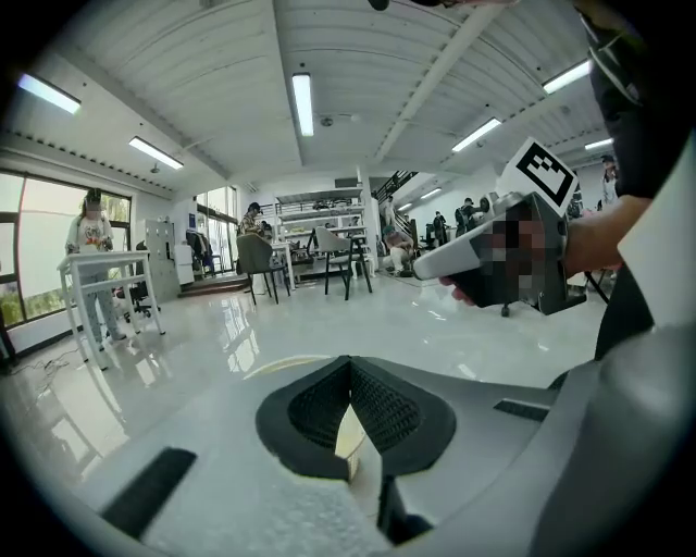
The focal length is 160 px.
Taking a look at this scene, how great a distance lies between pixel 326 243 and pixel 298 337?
99.9 centimetres

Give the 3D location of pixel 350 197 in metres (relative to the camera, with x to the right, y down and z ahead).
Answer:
(0.067, -1.839, 3.627)

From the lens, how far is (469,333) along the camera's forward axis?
74.9 cm

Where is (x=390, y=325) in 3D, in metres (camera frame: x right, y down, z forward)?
(0.276, 0.320, 1.010)

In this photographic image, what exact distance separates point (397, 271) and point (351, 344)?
7.067 feet

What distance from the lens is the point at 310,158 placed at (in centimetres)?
336.0

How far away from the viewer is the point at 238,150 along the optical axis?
2.449 meters

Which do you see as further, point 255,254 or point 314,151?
point 314,151

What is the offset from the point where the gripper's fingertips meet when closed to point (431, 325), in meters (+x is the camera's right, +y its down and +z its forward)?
(0.505, 0.254, 0.818)

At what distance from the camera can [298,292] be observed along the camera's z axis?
7.759 feet

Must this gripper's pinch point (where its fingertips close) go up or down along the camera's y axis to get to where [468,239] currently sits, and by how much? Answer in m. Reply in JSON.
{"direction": "up", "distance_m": 0.084}

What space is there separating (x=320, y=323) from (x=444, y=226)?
5722mm

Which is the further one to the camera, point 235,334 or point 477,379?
point 235,334

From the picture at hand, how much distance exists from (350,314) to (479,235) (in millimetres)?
1225

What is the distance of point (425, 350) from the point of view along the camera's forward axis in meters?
0.696

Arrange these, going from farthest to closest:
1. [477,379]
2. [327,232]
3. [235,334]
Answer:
[327,232] → [235,334] → [477,379]

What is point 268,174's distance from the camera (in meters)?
3.356

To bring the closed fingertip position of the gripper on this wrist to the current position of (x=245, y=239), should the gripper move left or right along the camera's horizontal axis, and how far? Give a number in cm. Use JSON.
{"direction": "left", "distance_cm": 109.2}

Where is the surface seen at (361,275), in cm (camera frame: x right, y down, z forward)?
(26.7, -0.4, 318.7)

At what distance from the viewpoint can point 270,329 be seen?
1138 millimetres

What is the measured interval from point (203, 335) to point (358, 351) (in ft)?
4.056

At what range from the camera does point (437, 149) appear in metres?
3.212

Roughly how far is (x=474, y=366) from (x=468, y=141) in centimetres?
385.5

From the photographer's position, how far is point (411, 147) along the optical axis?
10.501 ft

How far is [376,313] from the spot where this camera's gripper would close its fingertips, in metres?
1.177

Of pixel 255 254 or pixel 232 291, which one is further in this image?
pixel 232 291

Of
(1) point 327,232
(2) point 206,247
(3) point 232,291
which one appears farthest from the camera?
(2) point 206,247
